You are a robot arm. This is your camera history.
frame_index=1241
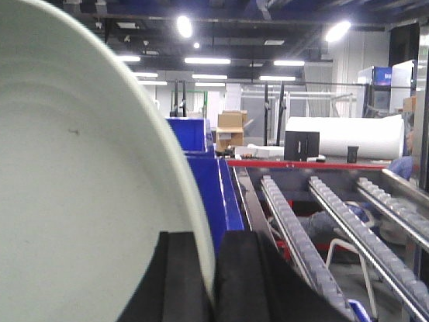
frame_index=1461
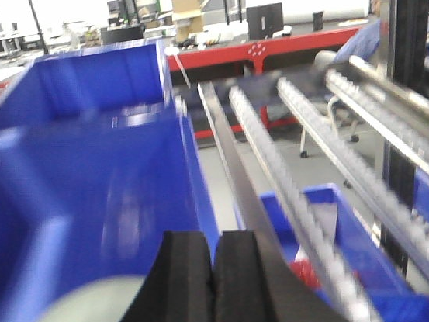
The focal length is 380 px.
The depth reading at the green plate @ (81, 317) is 47 cm.
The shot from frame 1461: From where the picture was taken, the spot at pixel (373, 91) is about 108 cm away.
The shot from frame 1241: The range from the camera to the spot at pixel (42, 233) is 18 cm.
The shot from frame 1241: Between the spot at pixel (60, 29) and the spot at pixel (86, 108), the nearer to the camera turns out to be the spot at pixel (60, 29).
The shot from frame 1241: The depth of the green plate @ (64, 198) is 18 cm.
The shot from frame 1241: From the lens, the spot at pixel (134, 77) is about 12 cm away.
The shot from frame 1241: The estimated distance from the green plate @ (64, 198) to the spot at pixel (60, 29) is 8 cm.
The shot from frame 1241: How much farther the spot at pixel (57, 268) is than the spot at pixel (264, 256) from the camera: 8 cm.
